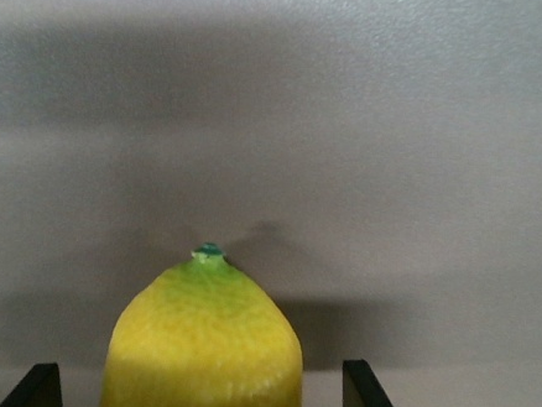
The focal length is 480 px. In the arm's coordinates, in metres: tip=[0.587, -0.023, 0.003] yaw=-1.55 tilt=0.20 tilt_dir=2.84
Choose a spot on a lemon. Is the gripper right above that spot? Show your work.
Lemon: pixel (199, 405)
Where the gripper would land: (205, 351)
Gap right in the image ≈ 0.005 m
Gap up in the image ≈ 0.023 m, after correcting for the viewing angle (in raw pixels, the point is below the landing spot)
Image right, in the arm's axes = (cos(yaw), sin(yaw)) = (cos(-1.55), sin(-1.55)) = (0.021, -1.000)
Image up, in the arm's axes = (-sin(yaw), cos(yaw)) = (1.000, 0.021)
Move = gap right × image right + gap up × image up = 0.005 × (0.021, -1.000) + 0.023 × (1.000, 0.021) = (0.023, -0.005) m
Goal = tip + move = (0.587, -0.023) + (0.023, -0.005) = (0.610, -0.028) m
Distance to move = √(0.023² + (-0.005)²) = 0.024 m
Lined up (within 0.02 m)? 0.024 ≥ 0.02, so no
